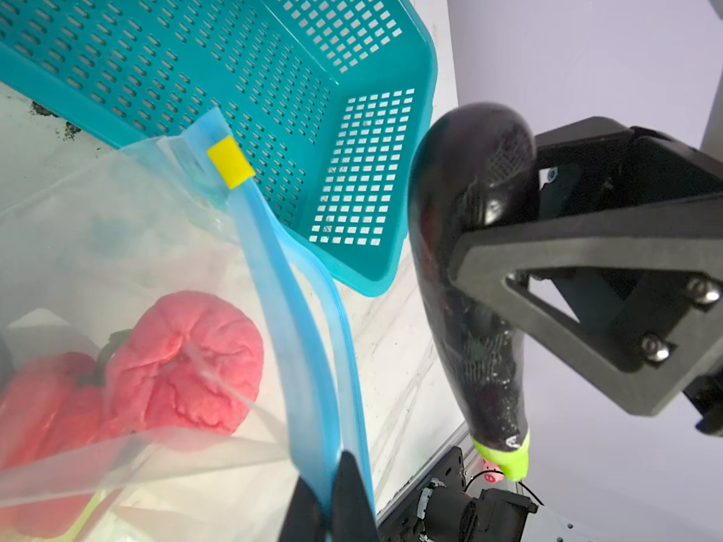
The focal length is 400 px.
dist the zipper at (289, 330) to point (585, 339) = 3.8 inches.
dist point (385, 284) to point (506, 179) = 8.9 inches.
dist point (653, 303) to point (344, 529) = 4.4 inches.
